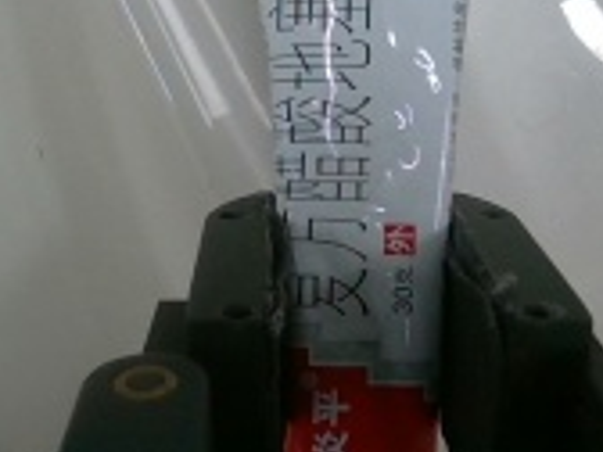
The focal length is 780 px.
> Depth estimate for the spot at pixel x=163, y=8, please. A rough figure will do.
Approximately 17 cm
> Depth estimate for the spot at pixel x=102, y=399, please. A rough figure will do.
Approximately 7 cm
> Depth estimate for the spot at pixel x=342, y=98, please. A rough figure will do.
Approximately 9 cm
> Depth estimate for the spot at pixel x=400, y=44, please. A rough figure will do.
Approximately 9 cm
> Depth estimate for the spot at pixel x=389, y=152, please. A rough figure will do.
Approximately 9 cm
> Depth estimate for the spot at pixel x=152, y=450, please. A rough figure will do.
Approximately 6 cm
